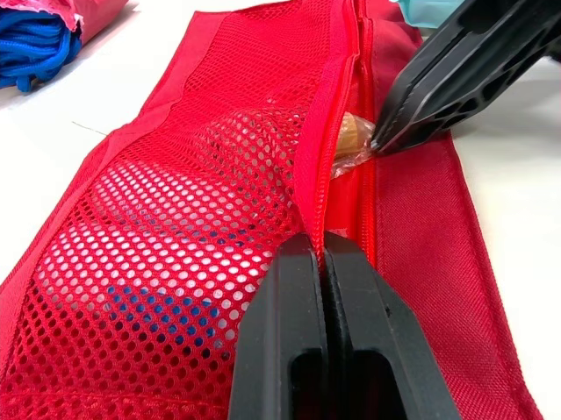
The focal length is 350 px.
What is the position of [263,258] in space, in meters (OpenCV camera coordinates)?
(-0.005, 0.014, 0.100)

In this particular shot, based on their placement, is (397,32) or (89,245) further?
(397,32)

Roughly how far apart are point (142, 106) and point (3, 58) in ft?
0.62

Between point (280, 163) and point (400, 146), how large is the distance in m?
0.05

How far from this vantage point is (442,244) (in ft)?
0.36

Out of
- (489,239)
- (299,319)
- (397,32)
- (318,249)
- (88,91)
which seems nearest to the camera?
(299,319)

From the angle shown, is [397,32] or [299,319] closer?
[299,319]

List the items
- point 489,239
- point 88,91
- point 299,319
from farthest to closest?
point 88,91, point 489,239, point 299,319

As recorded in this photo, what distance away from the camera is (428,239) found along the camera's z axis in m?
0.11

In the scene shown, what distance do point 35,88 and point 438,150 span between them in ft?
1.22

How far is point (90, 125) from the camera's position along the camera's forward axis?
0.24 metres

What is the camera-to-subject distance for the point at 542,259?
3.77 inches

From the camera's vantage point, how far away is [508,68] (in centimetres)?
11.6

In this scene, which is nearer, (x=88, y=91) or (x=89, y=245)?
(x=89, y=245)

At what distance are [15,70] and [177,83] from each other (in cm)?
20.3

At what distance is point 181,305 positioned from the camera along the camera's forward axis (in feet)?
0.31

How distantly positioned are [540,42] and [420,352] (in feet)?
0.38

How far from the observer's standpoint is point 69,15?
314 millimetres

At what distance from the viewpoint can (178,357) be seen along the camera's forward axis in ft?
0.29

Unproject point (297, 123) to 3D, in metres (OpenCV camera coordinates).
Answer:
(0.006, -0.032, 0.127)

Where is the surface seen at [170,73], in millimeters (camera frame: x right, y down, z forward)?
(-73, -92, 229)

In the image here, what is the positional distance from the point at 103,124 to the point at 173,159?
125mm

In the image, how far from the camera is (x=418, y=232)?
11.6cm
